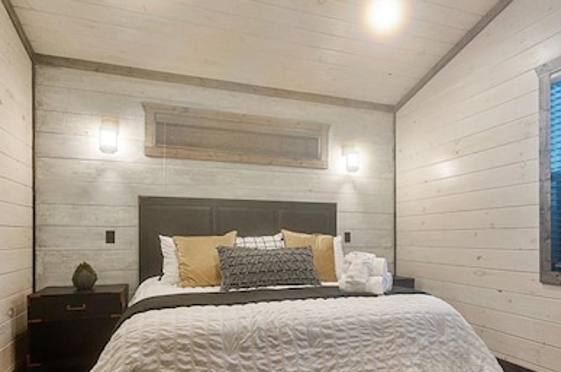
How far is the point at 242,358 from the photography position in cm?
151

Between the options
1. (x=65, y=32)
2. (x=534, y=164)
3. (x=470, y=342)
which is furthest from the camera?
(x=65, y=32)

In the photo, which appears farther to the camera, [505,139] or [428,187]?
[428,187]

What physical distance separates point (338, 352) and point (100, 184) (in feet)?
8.27

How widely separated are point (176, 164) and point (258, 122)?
0.87 metres

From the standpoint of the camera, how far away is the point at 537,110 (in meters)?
2.56

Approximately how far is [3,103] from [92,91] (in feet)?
2.72

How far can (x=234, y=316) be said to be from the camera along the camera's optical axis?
161 cm

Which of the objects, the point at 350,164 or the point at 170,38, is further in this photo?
the point at 350,164

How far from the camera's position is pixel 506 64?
285cm

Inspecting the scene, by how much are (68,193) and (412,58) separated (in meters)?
3.13

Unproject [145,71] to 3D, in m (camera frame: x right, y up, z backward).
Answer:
(-1.14, 0.95, -3.48)

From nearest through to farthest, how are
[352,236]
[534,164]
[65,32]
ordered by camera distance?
[534,164], [65,32], [352,236]

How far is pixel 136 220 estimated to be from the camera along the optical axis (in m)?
3.31

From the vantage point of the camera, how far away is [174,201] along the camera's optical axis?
11.0ft

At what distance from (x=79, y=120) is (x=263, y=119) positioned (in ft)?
5.07

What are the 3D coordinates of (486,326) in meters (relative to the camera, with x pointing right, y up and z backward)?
(1.60, -1.09, -2.74)

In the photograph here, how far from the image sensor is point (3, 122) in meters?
2.60

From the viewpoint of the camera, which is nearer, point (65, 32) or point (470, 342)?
point (470, 342)

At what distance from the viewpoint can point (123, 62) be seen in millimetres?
3399

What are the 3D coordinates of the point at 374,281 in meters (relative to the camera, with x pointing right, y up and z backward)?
(0.55, -0.56, -2.13)

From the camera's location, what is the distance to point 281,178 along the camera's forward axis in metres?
3.72

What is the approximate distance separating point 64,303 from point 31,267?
612 millimetres
